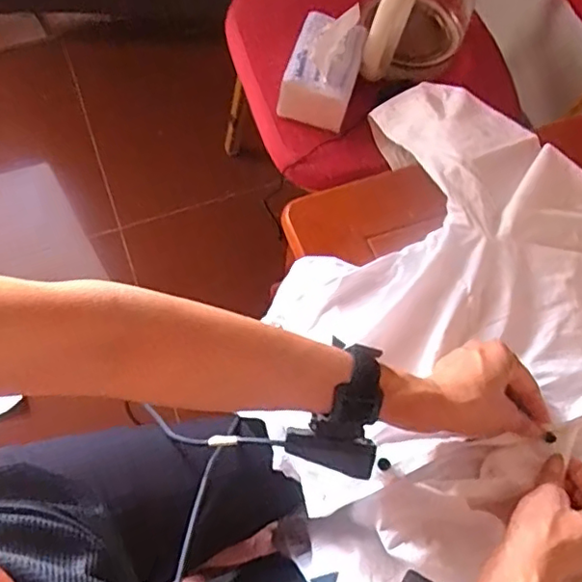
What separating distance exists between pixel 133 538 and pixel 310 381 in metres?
0.24

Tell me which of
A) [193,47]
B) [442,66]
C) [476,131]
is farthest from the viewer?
[193,47]

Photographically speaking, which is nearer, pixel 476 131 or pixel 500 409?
pixel 500 409

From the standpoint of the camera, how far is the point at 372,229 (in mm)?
608

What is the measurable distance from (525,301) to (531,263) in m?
0.04

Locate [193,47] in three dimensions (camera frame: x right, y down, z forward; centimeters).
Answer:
(-25.3, -62.8, 151.2)

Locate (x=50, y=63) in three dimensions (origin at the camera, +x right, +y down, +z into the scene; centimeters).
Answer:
(-59.3, -56.2, 143.7)

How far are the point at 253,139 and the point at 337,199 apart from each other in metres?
0.74

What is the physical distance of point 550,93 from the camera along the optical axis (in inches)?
50.61

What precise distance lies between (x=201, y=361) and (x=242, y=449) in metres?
0.22

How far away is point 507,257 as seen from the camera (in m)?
0.57

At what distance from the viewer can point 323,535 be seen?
59.2 cm

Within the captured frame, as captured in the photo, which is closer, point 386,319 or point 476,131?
point 386,319

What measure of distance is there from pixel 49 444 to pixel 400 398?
0.34m

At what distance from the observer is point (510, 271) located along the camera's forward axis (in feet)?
1.87

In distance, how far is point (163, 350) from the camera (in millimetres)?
362

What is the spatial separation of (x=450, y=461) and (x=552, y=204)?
0.28m

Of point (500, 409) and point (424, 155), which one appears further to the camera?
point (424, 155)

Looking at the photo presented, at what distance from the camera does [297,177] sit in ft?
2.65

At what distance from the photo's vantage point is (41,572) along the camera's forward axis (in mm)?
384

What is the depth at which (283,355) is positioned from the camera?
1.296 ft

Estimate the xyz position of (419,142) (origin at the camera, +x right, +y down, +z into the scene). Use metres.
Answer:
(0.145, -0.168, 0.665)

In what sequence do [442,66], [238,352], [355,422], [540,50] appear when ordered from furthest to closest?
[540,50] → [442,66] → [355,422] → [238,352]
